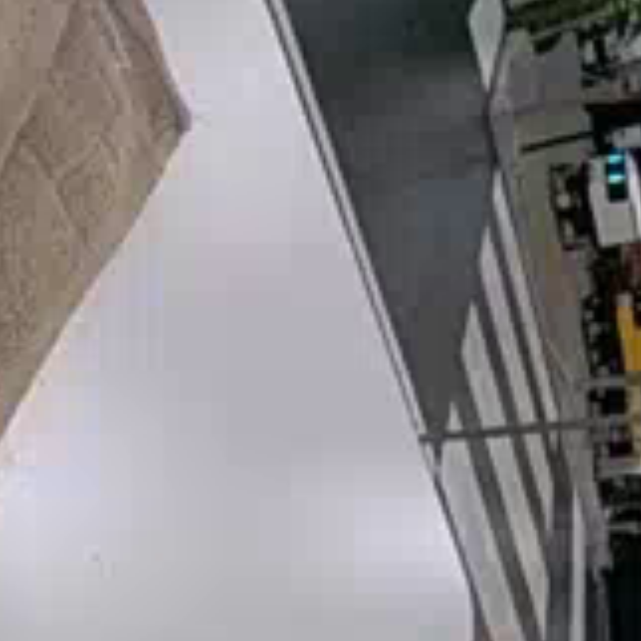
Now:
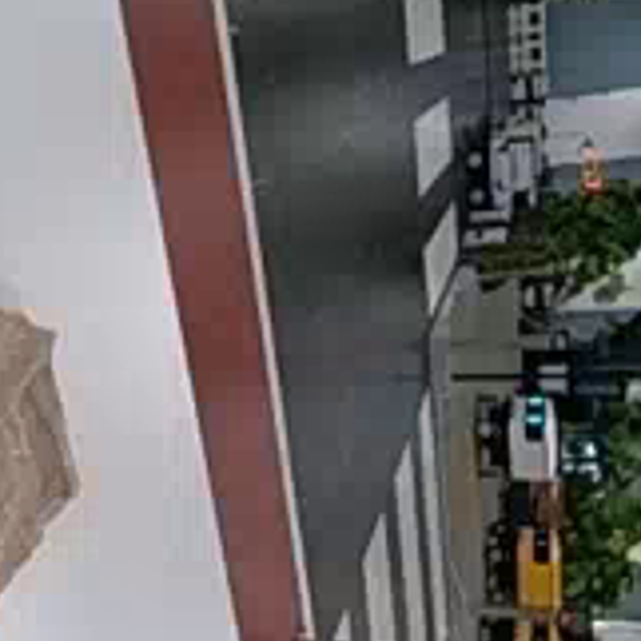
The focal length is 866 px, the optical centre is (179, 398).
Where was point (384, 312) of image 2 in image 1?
[438, 97]
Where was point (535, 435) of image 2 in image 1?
[619, 195]
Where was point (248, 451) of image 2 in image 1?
hidden
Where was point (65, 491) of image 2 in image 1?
[179, 126]
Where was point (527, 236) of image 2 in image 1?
out of view
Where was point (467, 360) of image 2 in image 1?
[534, 128]
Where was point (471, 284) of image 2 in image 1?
[525, 47]
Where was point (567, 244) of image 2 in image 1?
out of view
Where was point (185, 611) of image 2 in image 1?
[324, 296]
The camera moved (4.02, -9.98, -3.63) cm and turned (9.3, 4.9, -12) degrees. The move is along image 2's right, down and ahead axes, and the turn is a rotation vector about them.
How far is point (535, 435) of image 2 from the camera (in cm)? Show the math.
In image 1: (619, 195)
Lens distortion: small
Without the rotation = (619, 195) rotated by (-9.3, -4.9, 12) degrees = (540, 426)
Shift in y = 426 - 435 = -9 px, too small to triangulate
Estimated depth ≈ 808.7 cm
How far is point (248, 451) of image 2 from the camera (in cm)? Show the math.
In image 1: hidden, so can't triangulate
Estimated depth ≈ 302.7 cm
